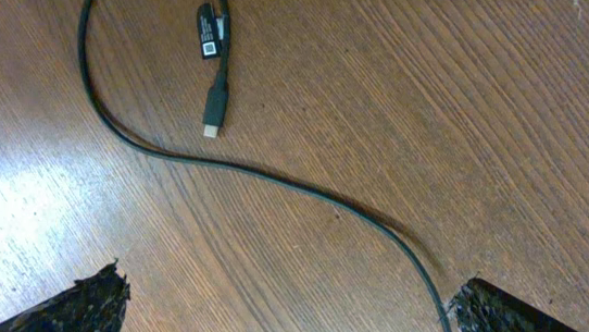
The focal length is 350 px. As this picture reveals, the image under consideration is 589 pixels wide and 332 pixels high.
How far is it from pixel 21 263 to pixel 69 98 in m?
0.12

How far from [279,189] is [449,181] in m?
0.10

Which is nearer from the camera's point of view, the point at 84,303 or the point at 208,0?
the point at 84,303

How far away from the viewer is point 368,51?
0.21 metres

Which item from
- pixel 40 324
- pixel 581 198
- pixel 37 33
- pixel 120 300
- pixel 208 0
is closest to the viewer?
pixel 40 324

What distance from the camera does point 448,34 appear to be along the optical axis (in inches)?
7.81

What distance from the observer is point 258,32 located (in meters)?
0.22

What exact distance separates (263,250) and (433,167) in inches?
4.47

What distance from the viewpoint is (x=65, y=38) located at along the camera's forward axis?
0.24 meters

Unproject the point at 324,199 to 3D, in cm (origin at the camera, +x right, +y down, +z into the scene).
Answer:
(1.8, 2.0, 21.2)

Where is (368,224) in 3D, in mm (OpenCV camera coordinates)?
(44, 35, 209)

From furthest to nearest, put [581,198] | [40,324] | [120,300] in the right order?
1. [581,198]
2. [120,300]
3. [40,324]

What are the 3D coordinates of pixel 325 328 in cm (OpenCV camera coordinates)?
(1.9, 9.9, 21.5)

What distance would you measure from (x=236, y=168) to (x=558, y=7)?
0.20m

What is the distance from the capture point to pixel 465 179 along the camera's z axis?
198 mm

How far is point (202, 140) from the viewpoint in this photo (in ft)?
0.74

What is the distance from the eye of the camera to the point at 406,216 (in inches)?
8.04

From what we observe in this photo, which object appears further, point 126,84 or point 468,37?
point 126,84

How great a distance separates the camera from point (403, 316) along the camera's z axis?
206mm

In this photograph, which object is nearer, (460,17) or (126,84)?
(460,17)

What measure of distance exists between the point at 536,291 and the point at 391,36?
16.5cm

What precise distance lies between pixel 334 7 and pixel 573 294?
211mm

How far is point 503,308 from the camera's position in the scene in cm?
7.9
